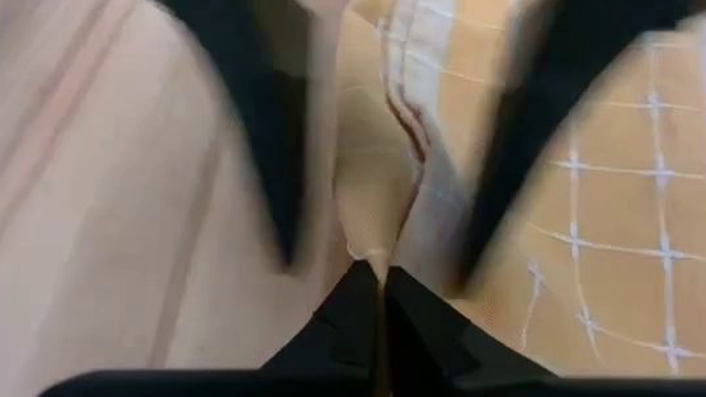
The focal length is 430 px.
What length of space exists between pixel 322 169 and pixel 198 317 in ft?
0.242

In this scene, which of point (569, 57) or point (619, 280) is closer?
point (569, 57)

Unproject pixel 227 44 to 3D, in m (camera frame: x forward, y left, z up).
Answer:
(0.089, 0.027, 0.033)

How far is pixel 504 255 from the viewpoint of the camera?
0.507ft

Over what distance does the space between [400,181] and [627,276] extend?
0.327 feet

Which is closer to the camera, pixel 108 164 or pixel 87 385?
pixel 87 385

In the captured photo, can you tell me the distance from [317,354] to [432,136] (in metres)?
0.109

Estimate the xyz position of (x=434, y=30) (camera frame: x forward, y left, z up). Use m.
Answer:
(0.182, -0.034, 0.071)

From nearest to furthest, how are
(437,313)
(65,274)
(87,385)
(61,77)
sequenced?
(87,385) < (437,313) < (65,274) < (61,77)

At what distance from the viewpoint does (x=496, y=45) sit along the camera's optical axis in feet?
0.602

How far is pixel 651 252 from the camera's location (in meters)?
0.168

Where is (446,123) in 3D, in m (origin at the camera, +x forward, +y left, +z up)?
(0.162, -0.035, 0.028)

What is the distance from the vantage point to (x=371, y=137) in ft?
0.457

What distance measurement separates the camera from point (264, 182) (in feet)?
0.341

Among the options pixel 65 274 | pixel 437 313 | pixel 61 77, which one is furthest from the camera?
pixel 61 77

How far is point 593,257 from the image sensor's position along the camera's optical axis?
0.535 ft

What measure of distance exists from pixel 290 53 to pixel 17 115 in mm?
138

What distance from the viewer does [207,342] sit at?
0.471ft

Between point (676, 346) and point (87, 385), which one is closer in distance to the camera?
point (87, 385)

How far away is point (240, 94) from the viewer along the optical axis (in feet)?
0.315

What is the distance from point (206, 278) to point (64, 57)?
124mm

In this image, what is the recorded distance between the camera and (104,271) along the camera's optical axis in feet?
0.488

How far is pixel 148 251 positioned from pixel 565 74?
14.3 cm
